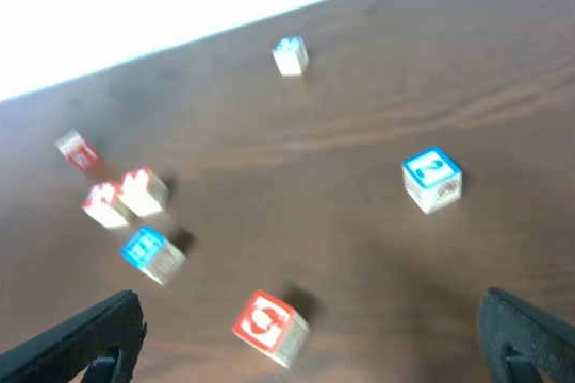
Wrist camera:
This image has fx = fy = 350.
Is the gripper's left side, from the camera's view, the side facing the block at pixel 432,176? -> no
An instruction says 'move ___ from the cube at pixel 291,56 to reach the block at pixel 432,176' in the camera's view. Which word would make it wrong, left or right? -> left
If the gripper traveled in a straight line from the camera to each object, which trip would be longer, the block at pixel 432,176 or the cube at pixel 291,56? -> the cube
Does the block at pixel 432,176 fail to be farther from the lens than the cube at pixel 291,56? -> yes
